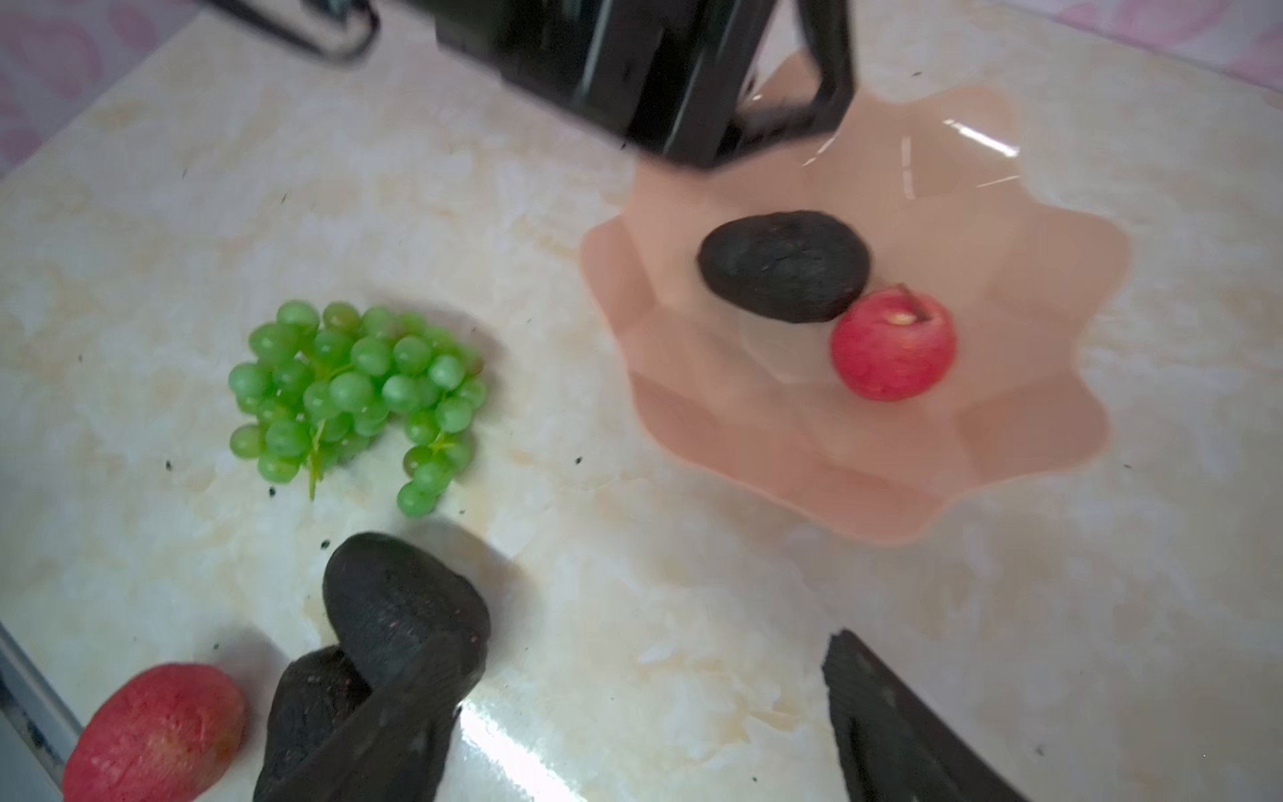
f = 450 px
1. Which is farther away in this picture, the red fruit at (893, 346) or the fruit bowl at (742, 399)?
It's the fruit bowl.
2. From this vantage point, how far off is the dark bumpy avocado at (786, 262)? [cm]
Looks like 22.5 cm.
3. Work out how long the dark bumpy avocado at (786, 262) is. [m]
It's about 0.086 m long.
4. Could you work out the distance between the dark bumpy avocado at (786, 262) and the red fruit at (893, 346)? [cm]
~6.2 cm
